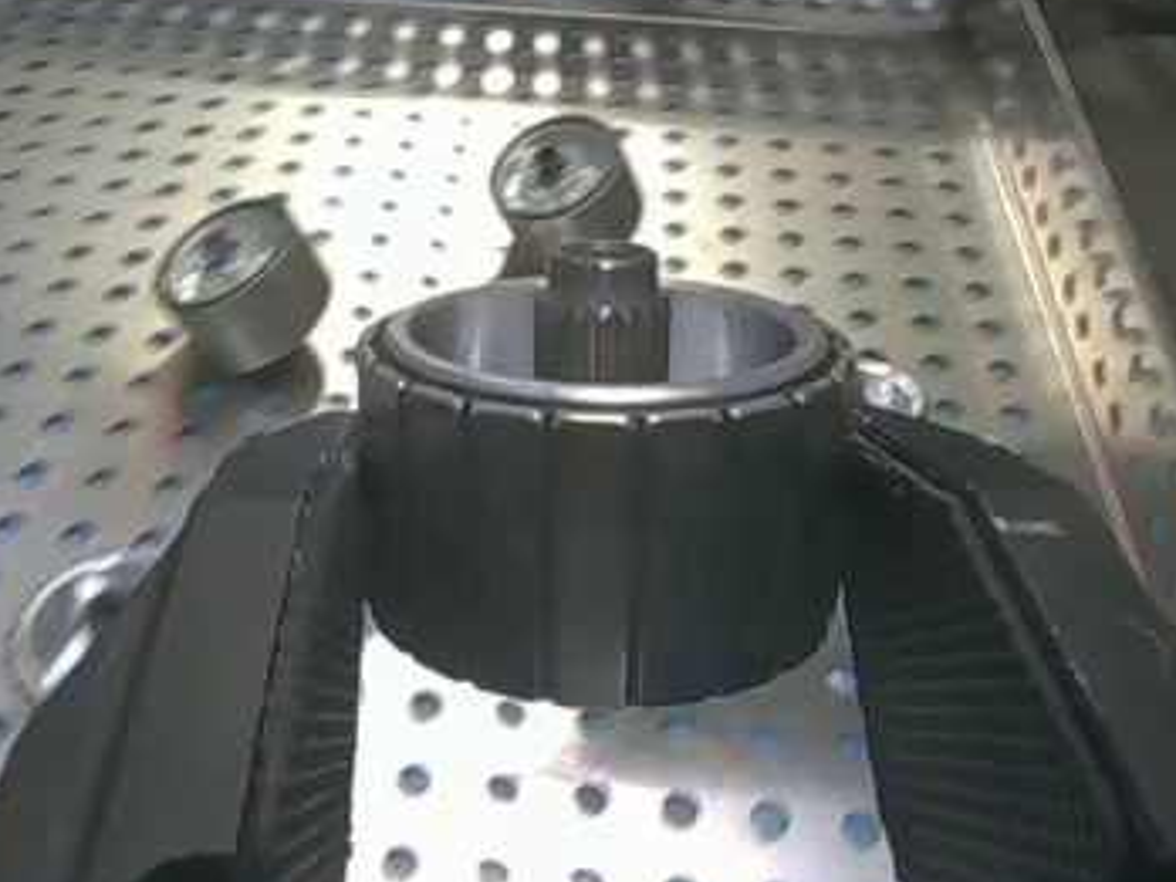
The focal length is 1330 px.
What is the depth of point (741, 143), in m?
0.366
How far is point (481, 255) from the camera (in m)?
0.330
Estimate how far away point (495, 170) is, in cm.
32.9
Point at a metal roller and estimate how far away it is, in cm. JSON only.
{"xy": [245, 285], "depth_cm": 28.0}
